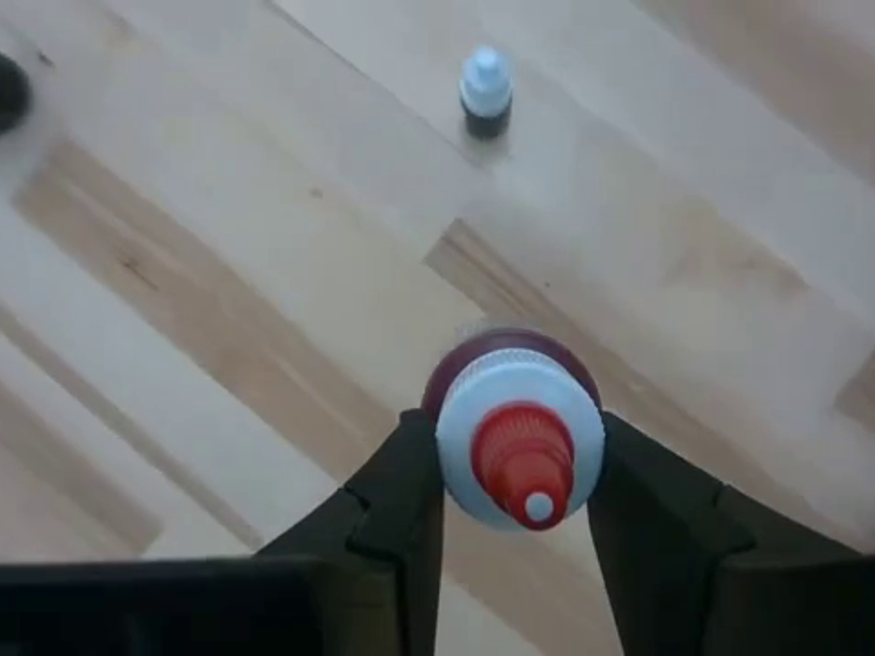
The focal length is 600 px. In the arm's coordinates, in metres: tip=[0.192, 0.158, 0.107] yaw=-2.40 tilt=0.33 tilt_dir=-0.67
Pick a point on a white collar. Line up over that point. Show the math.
White collar: pixel (456, 447)
Spot straight below the gripper: (513, 432)
Error right in the picture ≈ -0.009 m
Error up in the picture ≈ 0.001 m
Picture right, in the arm's axes = (cos(yaw), sin(yaw)) = (cos(-2.40), sin(-2.40)) = (-0.737, -0.675)
Picture up, in the arm's axes = (-sin(yaw), cos(yaw)) = (0.675, -0.737)
Move = error right × picture right + error up × picture up = -0.009 × (-0.737, -0.675) + 0.001 × (0.675, -0.737) = (0.007, 0.005) m
New position = tip + move = (0.192, 0.158) + (0.007, 0.005) = (0.199, 0.163) m
Distance to move = √(0.007² + 0.005²) = 0.009 m
Lined up before moving (within 0.02 m)? 0.009 < 0.02, so yes
